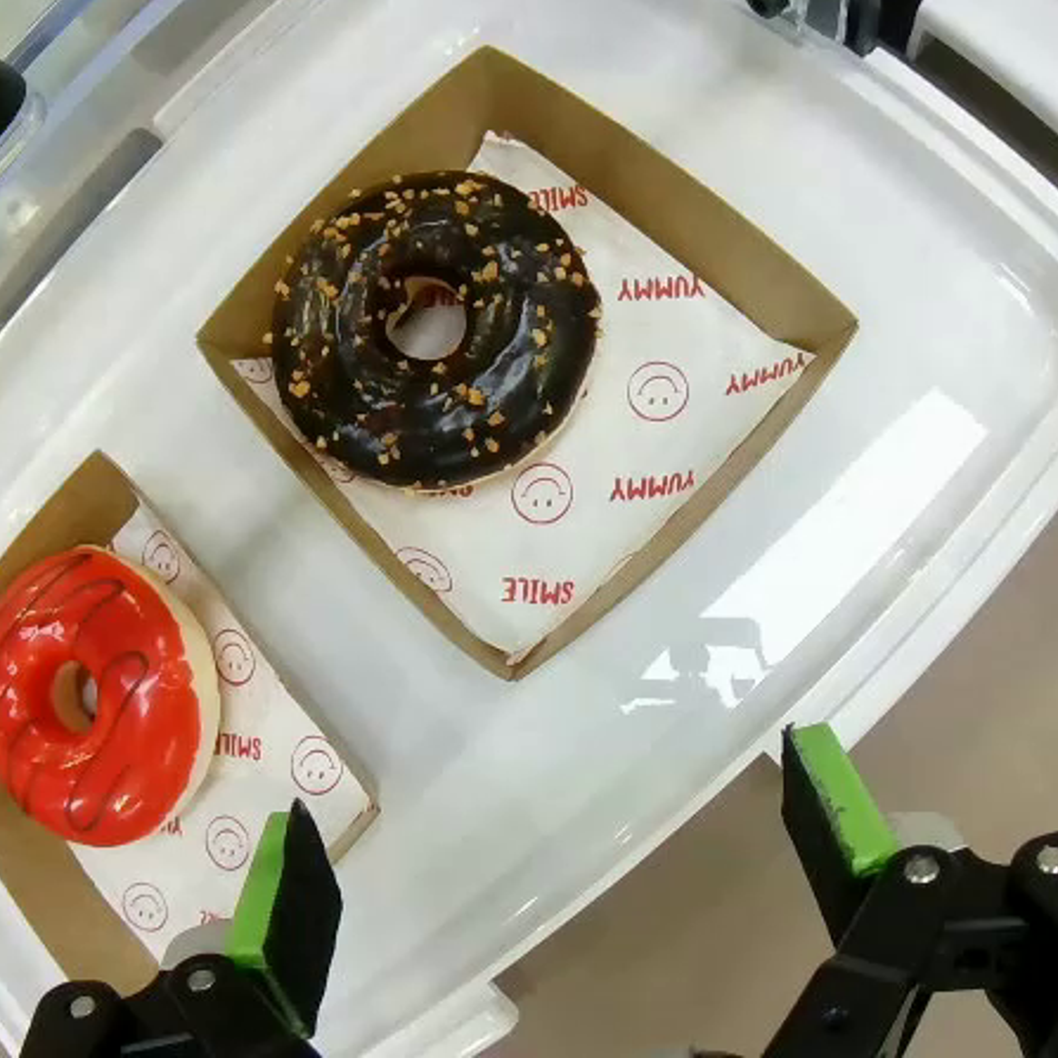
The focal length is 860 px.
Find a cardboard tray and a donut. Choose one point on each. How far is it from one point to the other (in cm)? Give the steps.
Cardboard tray: at (491, 93), depth ~ 25.2 cm
Donut: at (79, 618), depth ~ 24.1 cm
Gap across the image ~ 20.7 cm
Depth gap = 25.2 - 24.1 = 1.1 cm
Distance = sqrt(gap across the image**2 + depth gap**2) = sqrt(20.7**2 + 1.1**2) = 20.7 cm
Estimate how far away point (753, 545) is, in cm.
22.9
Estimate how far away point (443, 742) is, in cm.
24.2
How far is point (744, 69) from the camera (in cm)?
24.6
